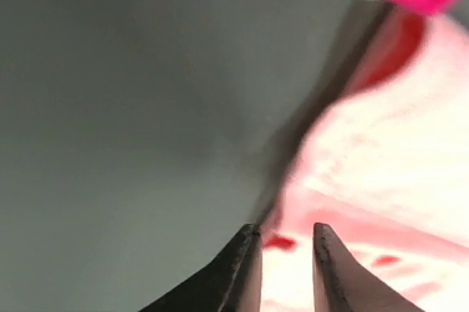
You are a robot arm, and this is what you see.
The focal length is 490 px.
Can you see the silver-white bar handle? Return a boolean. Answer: False
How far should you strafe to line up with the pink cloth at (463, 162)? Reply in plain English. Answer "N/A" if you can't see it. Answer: For the fingers to line up with the pink cloth at (463, 162), the hand should shift 7.3 cm right.
